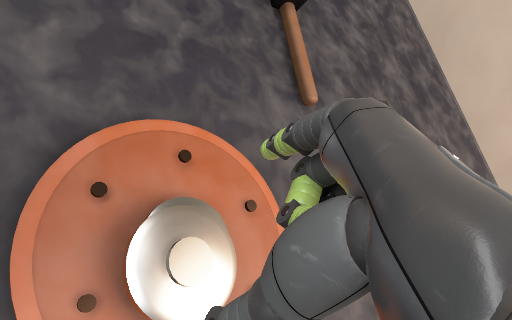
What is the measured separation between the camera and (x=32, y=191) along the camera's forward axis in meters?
0.250

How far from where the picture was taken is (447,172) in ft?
0.291

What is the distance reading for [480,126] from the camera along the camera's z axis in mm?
1801

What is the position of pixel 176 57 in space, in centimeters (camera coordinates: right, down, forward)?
(-8.8, -11.3, 38.4)

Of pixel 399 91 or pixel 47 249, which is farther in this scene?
pixel 399 91

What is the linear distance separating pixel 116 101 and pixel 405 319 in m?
0.313

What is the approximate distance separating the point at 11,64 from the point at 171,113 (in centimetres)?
13.8

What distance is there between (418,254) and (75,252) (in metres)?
0.244

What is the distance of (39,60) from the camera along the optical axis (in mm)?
298

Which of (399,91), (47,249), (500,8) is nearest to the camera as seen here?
(47,249)

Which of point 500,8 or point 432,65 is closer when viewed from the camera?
point 432,65

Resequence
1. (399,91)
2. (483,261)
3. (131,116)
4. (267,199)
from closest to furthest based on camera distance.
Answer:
1. (483,261)
2. (131,116)
3. (267,199)
4. (399,91)

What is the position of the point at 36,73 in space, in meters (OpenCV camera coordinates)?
(-0.185, -0.073, 0.293)

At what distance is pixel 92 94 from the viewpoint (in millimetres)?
315

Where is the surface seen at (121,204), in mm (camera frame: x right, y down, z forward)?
(-108, 36, 278)

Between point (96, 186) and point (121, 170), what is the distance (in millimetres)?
26

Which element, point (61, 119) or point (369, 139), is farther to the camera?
point (61, 119)

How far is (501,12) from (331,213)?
6.767ft

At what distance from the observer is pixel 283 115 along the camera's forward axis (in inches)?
17.77

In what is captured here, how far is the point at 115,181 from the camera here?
0.925ft

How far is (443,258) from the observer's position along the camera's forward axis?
71 millimetres

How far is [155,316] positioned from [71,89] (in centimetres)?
20.5

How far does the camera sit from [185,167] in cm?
32.3
